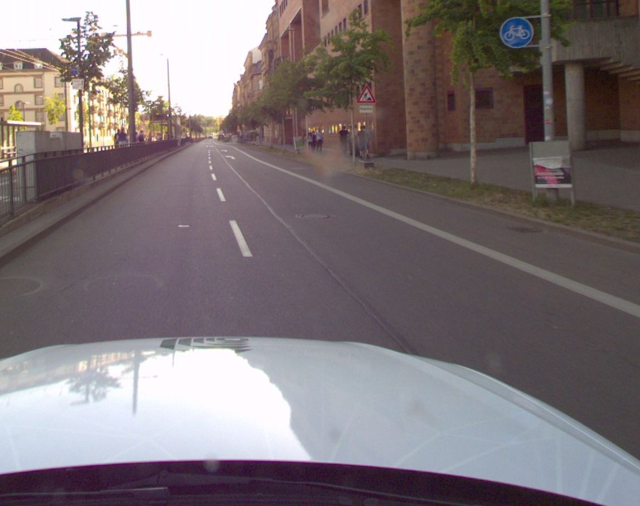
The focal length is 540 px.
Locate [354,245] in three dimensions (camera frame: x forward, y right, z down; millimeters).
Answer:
(8032, 407, -128)

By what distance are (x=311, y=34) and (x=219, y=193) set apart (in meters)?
37.3

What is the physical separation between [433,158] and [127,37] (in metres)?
15.8

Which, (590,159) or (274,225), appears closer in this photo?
(274,225)

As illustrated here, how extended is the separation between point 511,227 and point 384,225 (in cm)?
201

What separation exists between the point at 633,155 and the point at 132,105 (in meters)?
20.7

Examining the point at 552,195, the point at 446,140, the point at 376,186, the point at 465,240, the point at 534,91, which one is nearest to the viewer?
the point at 465,240

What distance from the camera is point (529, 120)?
90.5ft

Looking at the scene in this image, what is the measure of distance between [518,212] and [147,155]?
75.6 feet

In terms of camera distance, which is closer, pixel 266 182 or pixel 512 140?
pixel 266 182

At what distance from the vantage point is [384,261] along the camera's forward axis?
702 centimetres

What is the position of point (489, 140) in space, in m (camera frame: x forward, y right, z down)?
(27.79, 7.82, -5.38)

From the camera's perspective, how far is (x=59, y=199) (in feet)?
34.1

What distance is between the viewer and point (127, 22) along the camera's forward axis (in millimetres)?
24881

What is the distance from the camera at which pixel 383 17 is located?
27.6m

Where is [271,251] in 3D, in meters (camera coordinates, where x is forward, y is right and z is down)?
(7.35, -0.69, -0.01)

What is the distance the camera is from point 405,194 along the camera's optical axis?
47.5 ft

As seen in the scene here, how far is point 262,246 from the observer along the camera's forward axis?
7655 mm

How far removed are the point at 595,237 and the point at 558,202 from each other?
304cm

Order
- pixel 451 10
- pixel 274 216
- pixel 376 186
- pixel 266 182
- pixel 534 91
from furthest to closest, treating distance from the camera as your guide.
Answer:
pixel 534 91 > pixel 266 182 > pixel 376 186 > pixel 451 10 > pixel 274 216

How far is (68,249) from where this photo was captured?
710 cm

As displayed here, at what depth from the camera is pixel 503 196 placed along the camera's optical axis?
43.2 feet

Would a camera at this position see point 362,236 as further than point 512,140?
No
